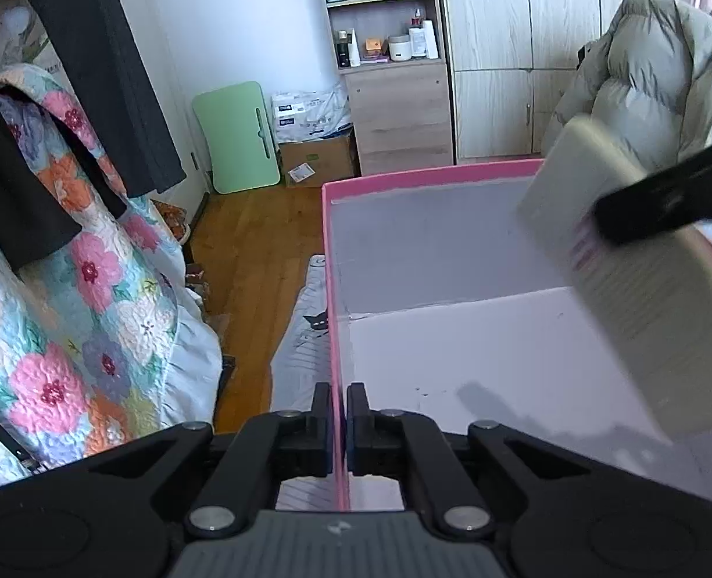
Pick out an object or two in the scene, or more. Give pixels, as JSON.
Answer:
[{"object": "box", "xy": [329, 258]}]

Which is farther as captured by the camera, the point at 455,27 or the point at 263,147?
the point at 263,147

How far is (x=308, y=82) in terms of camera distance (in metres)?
1.991

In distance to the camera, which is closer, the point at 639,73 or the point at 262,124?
the point at 639,73

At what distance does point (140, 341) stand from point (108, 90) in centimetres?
54.1

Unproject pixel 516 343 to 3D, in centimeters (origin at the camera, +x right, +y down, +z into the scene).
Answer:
(10.9, 3.6, 27.9)

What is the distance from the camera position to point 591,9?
4.734 ft

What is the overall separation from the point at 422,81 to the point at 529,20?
0.570m

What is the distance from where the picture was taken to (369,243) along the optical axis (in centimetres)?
27.9

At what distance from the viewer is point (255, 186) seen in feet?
7.509

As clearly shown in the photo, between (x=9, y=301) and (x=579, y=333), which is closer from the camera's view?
(x=579, y=333)

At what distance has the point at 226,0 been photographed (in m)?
1.710

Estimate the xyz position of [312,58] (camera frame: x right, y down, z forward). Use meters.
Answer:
(-0.200, -1.125, 1.914)

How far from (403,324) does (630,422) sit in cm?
17.0

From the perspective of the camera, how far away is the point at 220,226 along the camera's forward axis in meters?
2.012

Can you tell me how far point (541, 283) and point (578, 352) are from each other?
6.6 cm

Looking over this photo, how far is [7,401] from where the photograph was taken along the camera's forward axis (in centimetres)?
47.8

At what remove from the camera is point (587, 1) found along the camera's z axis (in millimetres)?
1420
